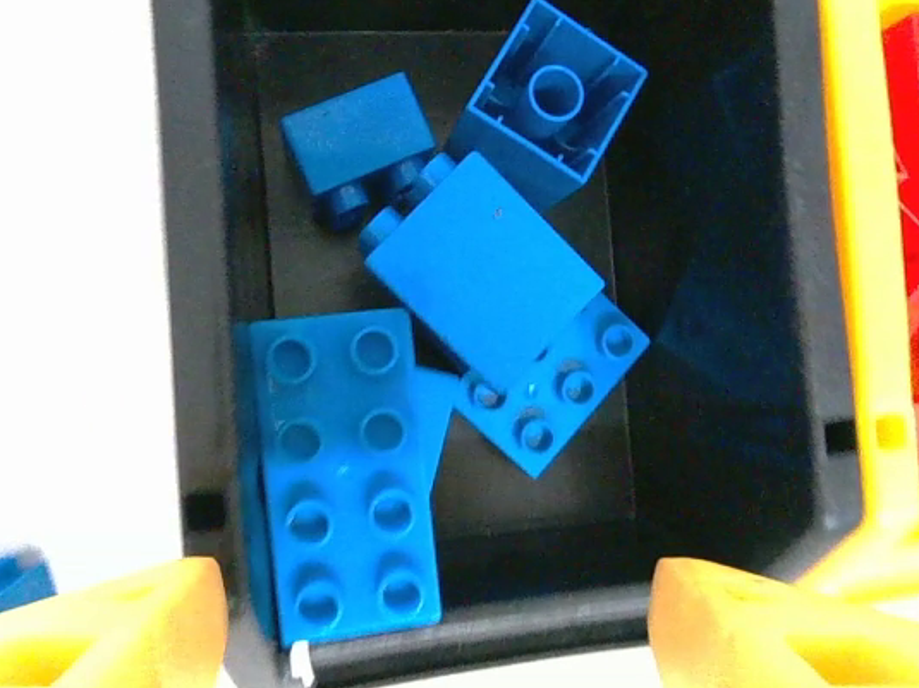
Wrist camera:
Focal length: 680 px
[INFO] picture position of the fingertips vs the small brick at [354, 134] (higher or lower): lower
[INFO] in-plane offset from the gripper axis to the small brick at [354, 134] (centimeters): 1.9 left and 4.7 up
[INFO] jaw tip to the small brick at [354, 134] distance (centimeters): 10.7
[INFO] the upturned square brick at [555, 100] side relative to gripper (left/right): right
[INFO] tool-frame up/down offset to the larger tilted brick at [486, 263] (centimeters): 2.6 up
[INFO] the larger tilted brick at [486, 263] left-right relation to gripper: right
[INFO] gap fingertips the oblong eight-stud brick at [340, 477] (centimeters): 4.6
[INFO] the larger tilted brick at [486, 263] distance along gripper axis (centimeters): 6.3
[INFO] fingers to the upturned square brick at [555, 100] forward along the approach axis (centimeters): 10.3
